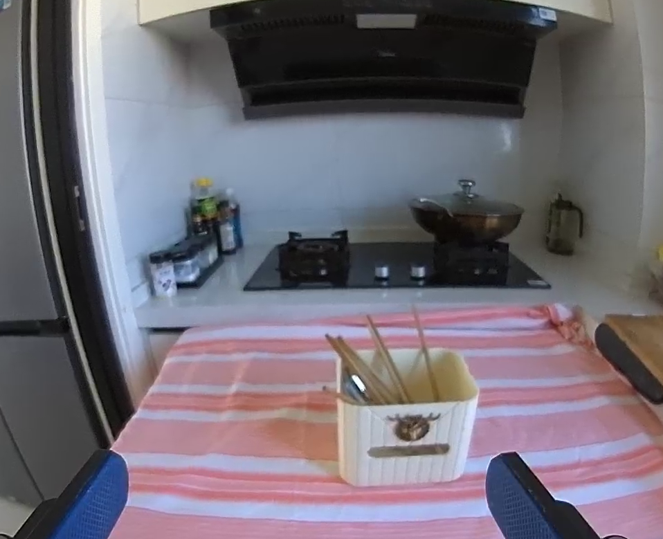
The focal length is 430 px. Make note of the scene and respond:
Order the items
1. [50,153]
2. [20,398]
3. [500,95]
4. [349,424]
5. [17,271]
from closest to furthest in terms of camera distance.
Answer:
[349,424], [50,153], [17,271], [20,398], [500,95]

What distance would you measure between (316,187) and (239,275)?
458 mm

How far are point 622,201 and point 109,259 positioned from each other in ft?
4.237

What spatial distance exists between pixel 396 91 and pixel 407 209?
15.67 inches

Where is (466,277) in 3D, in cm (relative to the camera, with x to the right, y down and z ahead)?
(33.3, 1.4, 102.5)

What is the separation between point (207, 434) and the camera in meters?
0.567

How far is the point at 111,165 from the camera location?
0.836 metres

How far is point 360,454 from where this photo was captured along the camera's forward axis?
452mm

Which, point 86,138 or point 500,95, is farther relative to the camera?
point 500,95

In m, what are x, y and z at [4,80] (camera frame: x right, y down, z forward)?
(-0.753, -0.491, 0.724)

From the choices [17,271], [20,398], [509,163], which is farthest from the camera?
[509,163]

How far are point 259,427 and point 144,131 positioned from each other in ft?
2.683

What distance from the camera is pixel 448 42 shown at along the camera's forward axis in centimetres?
107.0

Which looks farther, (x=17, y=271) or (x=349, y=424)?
(x=17, y=271)

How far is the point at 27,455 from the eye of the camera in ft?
3.457

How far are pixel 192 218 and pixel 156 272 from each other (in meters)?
0.365

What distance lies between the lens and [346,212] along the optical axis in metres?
1.432

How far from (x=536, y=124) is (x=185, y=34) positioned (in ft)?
3.809

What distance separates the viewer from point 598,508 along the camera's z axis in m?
0.384

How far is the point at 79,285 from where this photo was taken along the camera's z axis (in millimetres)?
839

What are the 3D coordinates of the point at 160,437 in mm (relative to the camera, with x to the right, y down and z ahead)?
(-253, 244, 560)

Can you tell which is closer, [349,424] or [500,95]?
[349,424]

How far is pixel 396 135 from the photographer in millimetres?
1351
